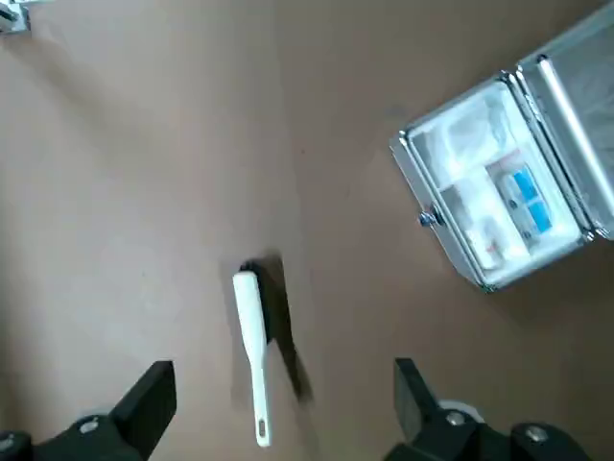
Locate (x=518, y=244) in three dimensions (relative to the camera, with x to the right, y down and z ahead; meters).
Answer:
(0.288, 0.017, 0.505)

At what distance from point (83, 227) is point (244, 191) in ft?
0.971

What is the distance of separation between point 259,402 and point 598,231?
1.771ft

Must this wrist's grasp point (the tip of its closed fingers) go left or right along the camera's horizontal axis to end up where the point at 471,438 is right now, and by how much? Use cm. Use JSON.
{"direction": "right", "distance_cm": 4.8}

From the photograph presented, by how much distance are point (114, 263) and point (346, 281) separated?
411mm

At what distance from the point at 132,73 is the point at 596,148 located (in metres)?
0.679

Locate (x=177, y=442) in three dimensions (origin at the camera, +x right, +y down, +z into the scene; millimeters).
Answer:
(-244, 394, 691)

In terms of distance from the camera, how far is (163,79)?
24.02 inches

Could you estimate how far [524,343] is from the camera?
24.46 inches

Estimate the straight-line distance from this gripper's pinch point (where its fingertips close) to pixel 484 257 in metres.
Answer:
0.428

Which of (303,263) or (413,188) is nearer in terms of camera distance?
(413,188)

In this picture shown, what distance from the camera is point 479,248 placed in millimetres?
502

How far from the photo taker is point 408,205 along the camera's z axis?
60.7 centimetres

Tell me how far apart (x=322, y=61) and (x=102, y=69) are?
368 millimetres

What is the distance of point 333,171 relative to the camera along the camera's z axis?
0.610 m

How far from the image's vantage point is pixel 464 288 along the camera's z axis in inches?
24.31

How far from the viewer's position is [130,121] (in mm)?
622

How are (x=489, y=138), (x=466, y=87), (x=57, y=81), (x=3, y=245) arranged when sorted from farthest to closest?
(x=3, y=245)
(x=57, y=81)
(x=466, y=87)
(x=489, y=138)

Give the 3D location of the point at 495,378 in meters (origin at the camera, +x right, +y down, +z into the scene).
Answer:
(0.321, 0.251, 0.632)

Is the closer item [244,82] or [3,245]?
[244,82]

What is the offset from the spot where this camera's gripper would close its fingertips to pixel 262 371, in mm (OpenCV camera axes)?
(-65, 169, 440)

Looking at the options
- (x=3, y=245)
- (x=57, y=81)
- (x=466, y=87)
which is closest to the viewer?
(x=466, y=87)

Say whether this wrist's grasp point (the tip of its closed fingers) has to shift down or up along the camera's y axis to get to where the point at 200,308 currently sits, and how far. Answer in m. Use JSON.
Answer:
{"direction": "down", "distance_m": 0.081}

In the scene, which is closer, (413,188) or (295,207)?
(413,188)

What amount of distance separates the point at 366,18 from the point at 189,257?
1.596 ft

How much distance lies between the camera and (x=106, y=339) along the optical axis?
2.219 ft

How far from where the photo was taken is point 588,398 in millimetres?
625
